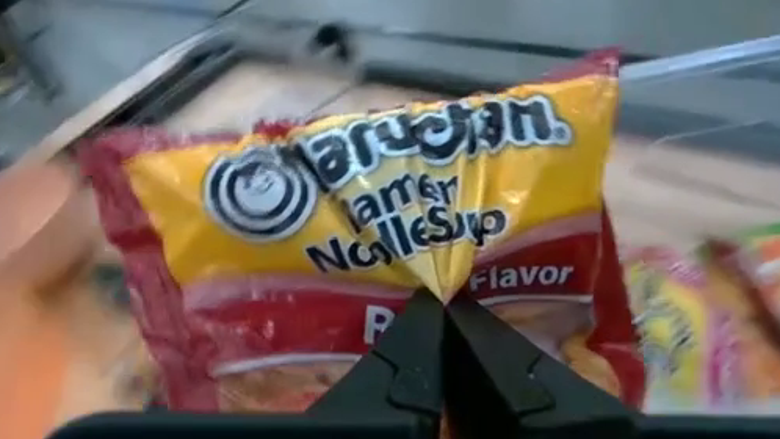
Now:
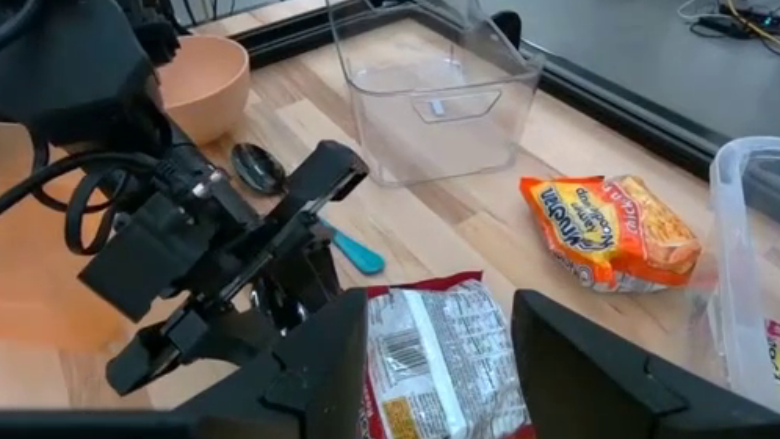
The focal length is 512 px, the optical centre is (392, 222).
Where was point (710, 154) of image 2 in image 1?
hidden
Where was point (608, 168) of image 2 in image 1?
hidden
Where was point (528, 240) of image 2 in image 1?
hidden
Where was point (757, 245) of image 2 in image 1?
[624, 165]
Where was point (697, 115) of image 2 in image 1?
[566, 40]
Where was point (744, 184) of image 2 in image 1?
hidden
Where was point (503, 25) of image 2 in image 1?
[330, 37]
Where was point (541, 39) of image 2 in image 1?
[402, 22]
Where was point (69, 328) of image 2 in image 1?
out of view
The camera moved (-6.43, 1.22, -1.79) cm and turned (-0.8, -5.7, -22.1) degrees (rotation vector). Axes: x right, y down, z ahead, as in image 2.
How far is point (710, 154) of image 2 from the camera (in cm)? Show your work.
In image 1: hidden, so can't triangulate
Estimated depth ≈ 47.5 cm
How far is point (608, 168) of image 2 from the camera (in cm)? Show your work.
In image 1: hidden, so can't triangulate
Estimated depth ≈ 49.4 cm
